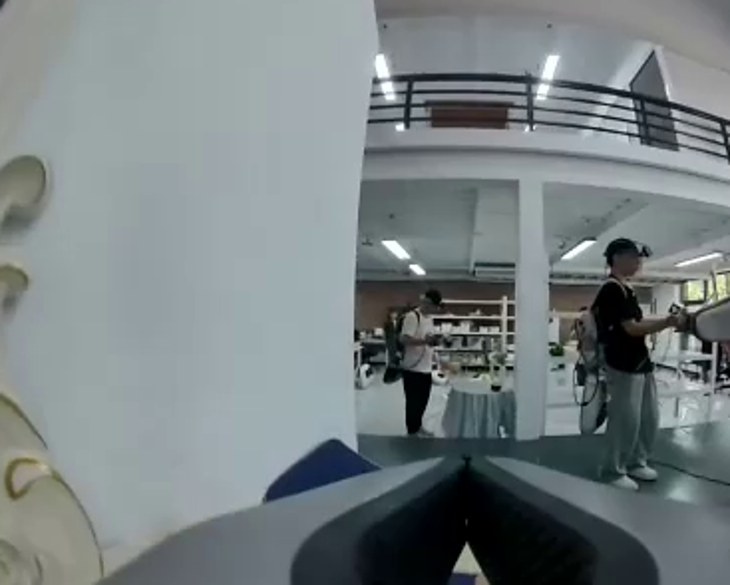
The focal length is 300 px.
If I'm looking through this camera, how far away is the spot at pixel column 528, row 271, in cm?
about 226.6 cm

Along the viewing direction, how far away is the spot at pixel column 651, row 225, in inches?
about 104.2 in

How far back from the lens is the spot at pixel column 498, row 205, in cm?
about 294.7 cm

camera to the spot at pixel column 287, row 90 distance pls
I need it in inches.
about 18.7 in

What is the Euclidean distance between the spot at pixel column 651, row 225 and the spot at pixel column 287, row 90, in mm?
about 4295 mm

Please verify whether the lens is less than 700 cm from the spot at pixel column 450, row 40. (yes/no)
yes

